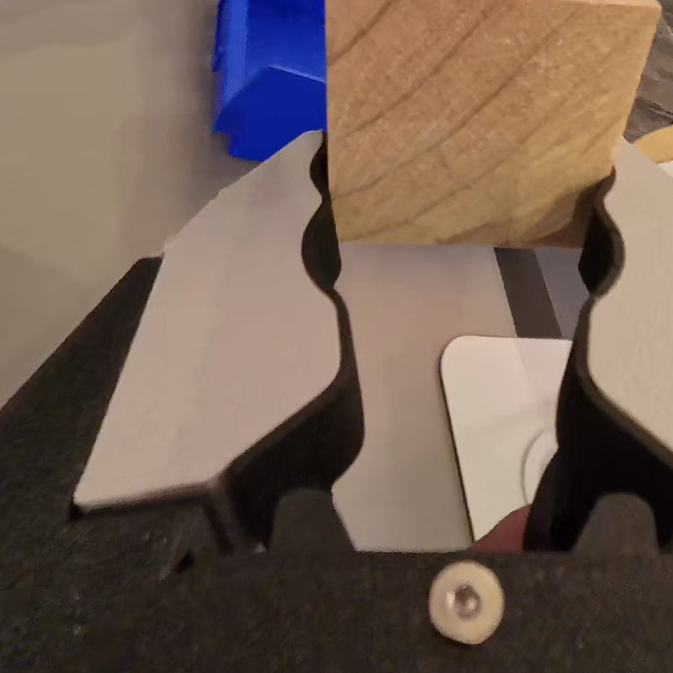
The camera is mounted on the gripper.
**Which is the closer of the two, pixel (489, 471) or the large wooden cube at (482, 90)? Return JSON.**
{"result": "large wooden cube at (482, 90)"}

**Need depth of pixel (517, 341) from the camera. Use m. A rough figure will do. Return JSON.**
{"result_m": 0.46}

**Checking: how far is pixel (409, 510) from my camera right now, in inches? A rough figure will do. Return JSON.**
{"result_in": 15}

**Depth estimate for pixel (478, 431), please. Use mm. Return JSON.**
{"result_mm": 412}

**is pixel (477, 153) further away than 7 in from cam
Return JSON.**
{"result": false}

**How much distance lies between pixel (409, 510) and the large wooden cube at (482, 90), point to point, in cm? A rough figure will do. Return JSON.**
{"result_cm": 32}

